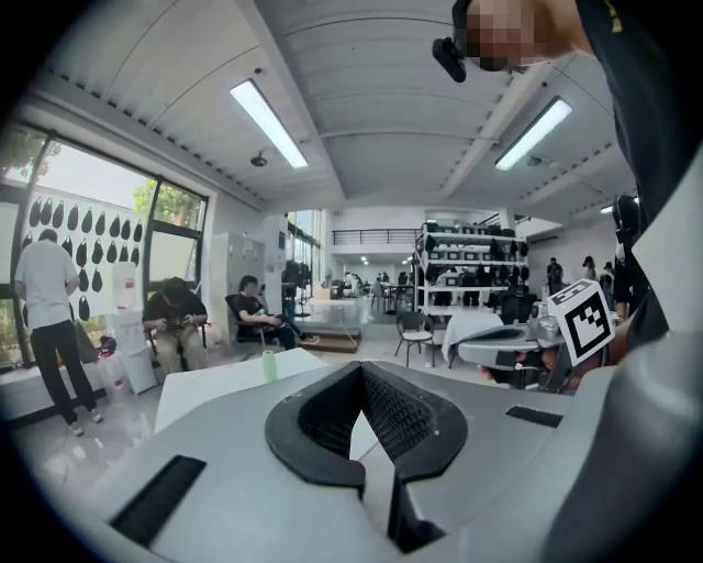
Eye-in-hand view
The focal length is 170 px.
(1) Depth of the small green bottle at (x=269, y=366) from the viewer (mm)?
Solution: Roughly 546 millimeters from the viewpoint.
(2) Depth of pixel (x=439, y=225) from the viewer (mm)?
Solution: Roughly 2425 millimeters from the viewpoint.
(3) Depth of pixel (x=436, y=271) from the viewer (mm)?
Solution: Roughly 2296 millimeters from the viewpoint.
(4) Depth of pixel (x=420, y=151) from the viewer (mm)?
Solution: Roughly 1825 millimeters from the viewpoint.
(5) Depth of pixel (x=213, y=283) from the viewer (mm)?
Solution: Roughly 2048 millimeters from the viewpoint.
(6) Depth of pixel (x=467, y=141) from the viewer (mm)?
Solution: Roughly 1473 millimeters from the viewpoint.
